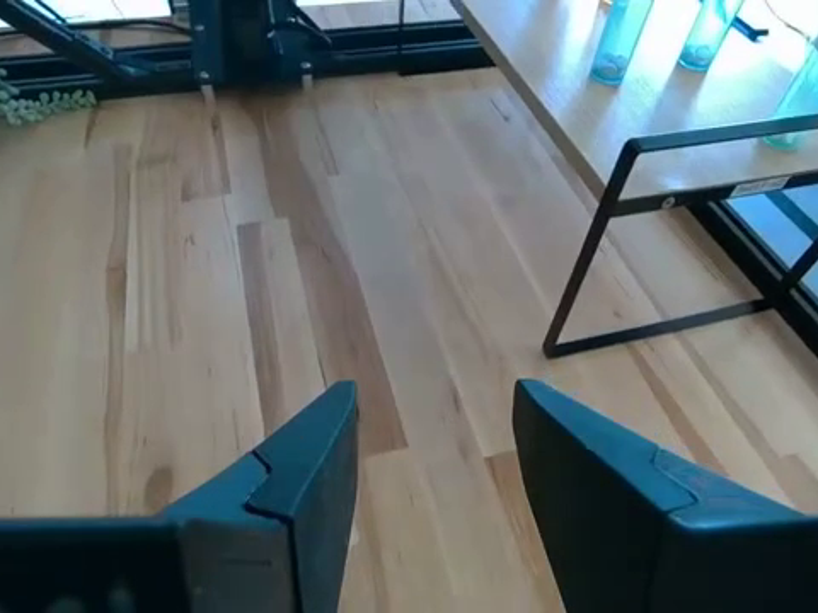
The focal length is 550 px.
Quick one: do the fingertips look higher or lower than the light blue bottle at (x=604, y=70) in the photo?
lower
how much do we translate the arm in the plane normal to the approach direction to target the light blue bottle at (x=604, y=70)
right: 126mm, up: 74mm
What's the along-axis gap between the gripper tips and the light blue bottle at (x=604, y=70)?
293mm
